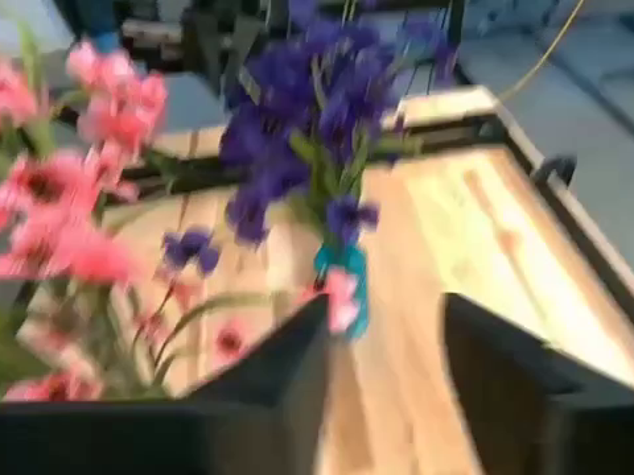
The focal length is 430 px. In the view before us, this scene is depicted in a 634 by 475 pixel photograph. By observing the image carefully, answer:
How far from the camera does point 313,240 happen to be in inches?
24.14

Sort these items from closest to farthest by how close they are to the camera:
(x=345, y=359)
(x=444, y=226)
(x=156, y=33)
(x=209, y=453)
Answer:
(x=209, y=453)
(x=156, y=33)
(x=345, y=359)
(x=444, y=226)

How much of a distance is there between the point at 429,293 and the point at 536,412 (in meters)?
0.486

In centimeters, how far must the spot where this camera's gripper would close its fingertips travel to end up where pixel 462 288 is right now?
45.5

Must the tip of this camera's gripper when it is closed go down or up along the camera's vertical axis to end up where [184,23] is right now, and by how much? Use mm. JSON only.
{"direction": "up", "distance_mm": 198}

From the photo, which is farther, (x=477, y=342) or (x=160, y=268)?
(x=160, y=268)

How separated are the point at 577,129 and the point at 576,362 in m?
2.511

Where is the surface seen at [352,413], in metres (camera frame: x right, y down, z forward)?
(0.037, 0.183, 0.442)

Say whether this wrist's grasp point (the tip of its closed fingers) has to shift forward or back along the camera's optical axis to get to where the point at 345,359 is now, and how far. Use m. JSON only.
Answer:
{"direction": "forward", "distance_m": 0.376}

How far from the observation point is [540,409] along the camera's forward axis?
0.058 meters

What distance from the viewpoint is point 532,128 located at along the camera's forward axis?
215.5 centimetres

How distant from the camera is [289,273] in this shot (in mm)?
579

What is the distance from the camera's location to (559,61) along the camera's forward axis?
2.602m

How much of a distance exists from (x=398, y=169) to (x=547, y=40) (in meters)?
2.844

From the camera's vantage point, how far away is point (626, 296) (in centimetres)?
48.0

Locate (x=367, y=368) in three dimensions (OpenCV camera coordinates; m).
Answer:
(0.058, 0.146, 0.473)

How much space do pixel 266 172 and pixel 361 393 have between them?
0.297 metres

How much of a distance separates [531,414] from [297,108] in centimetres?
23.9

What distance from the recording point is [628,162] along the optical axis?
6.267ft

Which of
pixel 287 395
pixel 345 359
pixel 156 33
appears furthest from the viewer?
pixel 345 359

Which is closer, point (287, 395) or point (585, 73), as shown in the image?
point (287, 395)

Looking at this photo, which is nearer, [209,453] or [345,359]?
[209,453]

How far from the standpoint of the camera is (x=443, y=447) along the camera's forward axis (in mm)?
408

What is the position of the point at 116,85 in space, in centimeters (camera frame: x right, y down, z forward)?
(-10.9, -8.4, 24.4)

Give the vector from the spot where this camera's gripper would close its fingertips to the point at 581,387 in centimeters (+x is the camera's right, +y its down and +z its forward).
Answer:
(1.8, 0.3, -5.0)

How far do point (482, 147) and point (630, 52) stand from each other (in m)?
2.791

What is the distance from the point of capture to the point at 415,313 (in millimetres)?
514
